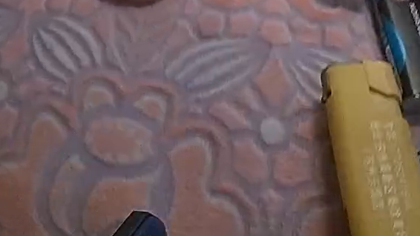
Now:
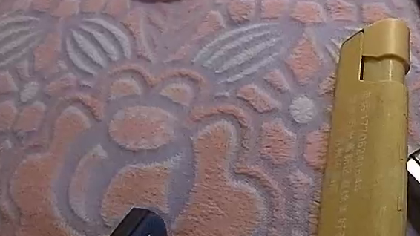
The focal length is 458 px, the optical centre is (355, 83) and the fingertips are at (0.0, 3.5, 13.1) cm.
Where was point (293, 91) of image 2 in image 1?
[262, 111]
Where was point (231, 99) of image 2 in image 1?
[204, 116]
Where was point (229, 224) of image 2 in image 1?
out of view
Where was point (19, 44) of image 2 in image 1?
out of view
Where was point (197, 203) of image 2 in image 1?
[178, 217]
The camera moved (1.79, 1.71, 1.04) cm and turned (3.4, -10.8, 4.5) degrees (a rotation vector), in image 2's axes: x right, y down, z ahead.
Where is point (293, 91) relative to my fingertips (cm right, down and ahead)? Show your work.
In image 1: (262, 111)
Lens distortion: small
Corrected for the turn = (262, 111) rotated by (-3.4, 10.8, -4.5) degrees = (353, 141)
Disparity in x = 353 − 293 = 60 px
Pixels from centre = 353 − 355 = -2 px
Depth = (focal length × move right − pixels from centre × move ahead) ÷ disparity = (458 × 1.79 − (-2) × 1.04) ÷ 60 = (819.82 − (-2.08)) ÷ 60 = 821.9 ÷ 60 = 13.7 cm
Right of the camera = (x − centre x) × depth ÷ focal length = (293 − 355) × 13.7 ÷ 458 = -1.9 cm
Down from the camera = (y − centre y) × depth ÷ focal length = (91 − 83) × 13.7 ÷ 458 = 0.2 cm
From the fingertips = (right, down, depth) − fingertips = (-1.9, 0.2, 13.7) − (0.0, 3.5, 13.1) = (-1.9, -3.3, 0.6) cm
Between the fingers? no
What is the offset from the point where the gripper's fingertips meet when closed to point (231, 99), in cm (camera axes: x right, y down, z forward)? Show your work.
In image 1: (204, 116)
Lens distortion: small
Corrected for the turn = (204, 116) rotated by (-3.4, 10.8, -4.5) degrees = (298, 150)
Disparity in x = 298 − 231 = 67 px
Pixels from centre = 298 − 355 = -57 px
Depth = (focal length × move right − pixels from centre × move ahead) ÷ disparity = (458 × 1.79 − (-57) × 1.04) ÷ 67 = (819.82 − (-59.28)) ÷ 67 = 879.1 ÷ 67 = 13.1 cm
Right of the camera = (x − centre x) × depth ÷ focal length = (231 − 355) × 13.1 ÷ 458 = -3.5 cm
Down from the camera = (y − centre y) × depth ÷ focal length = (99 − 83) × 13.1 ÷ 458 = 0.5 cm
From the fingertips = (right, down, depth) − fingertips = (-3.5, 0.5, 13.1) − (0.0, 3.5, 13.1) = (-3.5, -3.0, 0.0) cm
Between the fingers? no
